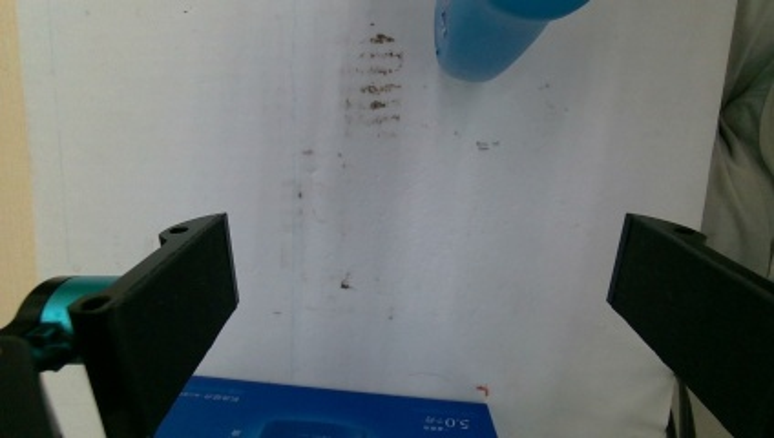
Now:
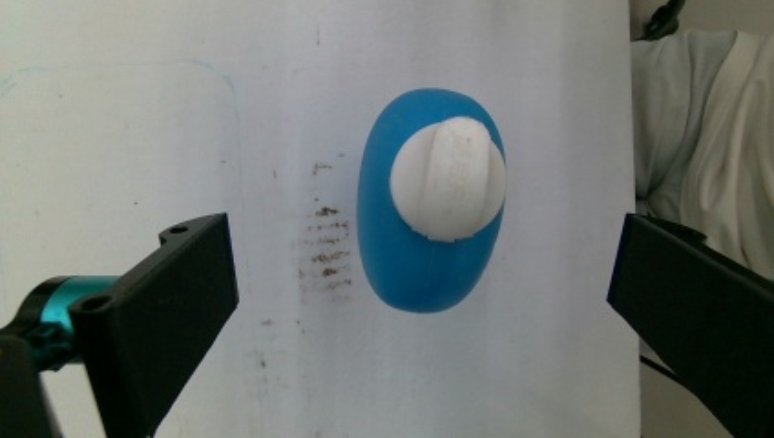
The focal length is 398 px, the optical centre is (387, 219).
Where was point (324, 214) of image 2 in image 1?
[378, 41]
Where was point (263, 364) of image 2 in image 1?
[300, 195]
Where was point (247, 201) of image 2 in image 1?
[299, 19]
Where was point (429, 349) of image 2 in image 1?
[473, 200]
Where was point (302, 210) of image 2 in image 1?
[355, 35]
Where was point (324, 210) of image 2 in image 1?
[379, 37]
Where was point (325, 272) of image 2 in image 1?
[373, 105]
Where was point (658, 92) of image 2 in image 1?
out of view
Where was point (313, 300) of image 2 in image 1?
[357, 133]
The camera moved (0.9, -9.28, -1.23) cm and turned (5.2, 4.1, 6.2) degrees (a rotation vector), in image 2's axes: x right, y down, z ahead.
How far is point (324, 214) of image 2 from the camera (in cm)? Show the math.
In image 1: (378, 41)
Lens distortion: small
With the camera's turn undone = (378, 41) rotated by (-5.2, -4.1, -6.2) degrees = (334, 85)
Shift in y = 85 - 214 = -129 px
Pixels from centre = 85 - 219 = -134 px
Depth = (focal length · move down - pixels from centre · move ahead) / shift = (398 · (-9.28) - (-134) · (-1.23)) / (-129) = (-3693.44 - 164.82) / (-129) = -3858.26 / (-129) = 29.9 cm
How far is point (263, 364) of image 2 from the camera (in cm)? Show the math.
In image 1: (300, 195)
Lens distortion: small
With the camera's turn undone = (300, 195) rotated by (-5.2, -4.1, -6.2) degrees = (270, 242)
Shift in y = 242 - 364 = -122 px
Pixels from centre = 242 - 219 = 23 px
Depth = (focal length · move down - pixels from centre · move ahead) / shift = (398 · (-9.28) - 23 · (-1.23)) / (-122) = (-3693.44 - (-28.29)) / (-122) = -3665.15 / (-122) = 30.0 cm
